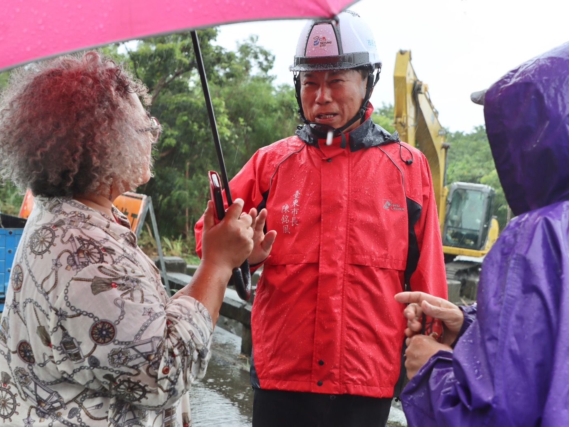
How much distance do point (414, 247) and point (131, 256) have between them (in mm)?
1335

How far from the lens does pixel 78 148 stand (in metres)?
1.75

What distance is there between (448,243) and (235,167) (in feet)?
15.8

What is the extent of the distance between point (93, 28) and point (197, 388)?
15.8 ft

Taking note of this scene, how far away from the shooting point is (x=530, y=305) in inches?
54.3

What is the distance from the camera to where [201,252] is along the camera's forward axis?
2.04 meters

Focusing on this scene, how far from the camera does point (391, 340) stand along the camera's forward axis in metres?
2.60

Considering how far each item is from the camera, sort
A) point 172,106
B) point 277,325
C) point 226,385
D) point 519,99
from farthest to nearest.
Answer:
point 172,106 > point 226,385 > point 277,325 > point 519,99

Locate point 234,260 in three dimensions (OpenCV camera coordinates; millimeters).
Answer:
(-155, 145, 1967)

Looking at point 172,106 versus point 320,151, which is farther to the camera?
point 172,106

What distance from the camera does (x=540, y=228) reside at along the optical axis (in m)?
1.43

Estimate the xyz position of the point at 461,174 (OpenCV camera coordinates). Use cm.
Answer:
(801, -176, 2869)

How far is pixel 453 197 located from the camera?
12.2 metres

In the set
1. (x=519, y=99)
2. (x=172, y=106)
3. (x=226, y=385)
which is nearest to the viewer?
(x=519, y=99)

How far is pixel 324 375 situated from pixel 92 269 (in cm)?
121

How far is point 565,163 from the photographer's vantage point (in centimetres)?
145

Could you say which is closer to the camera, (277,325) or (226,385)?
(277,325)

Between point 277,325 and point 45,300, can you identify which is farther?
point 277,325

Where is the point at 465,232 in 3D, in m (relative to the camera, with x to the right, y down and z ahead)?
(3.55, 0.38, 12.42)

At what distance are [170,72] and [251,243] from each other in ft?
37.9

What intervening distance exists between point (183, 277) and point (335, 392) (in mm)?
6596

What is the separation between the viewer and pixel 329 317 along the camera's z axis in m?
2.53

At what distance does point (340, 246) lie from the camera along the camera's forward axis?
2.57 meters
